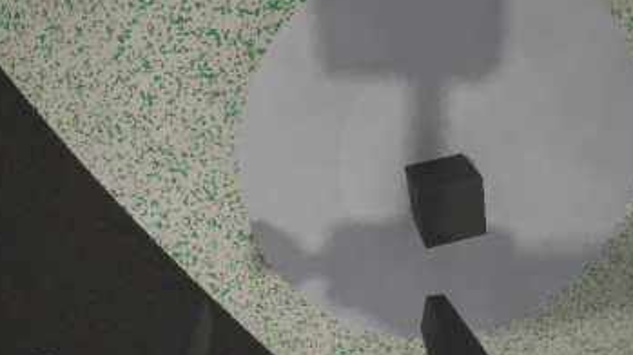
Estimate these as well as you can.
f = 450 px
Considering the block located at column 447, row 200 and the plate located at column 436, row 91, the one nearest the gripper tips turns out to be the block.
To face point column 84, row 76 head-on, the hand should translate 11 centimeters left and 7 centimeters up.
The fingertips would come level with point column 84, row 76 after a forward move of 8 centimeters.
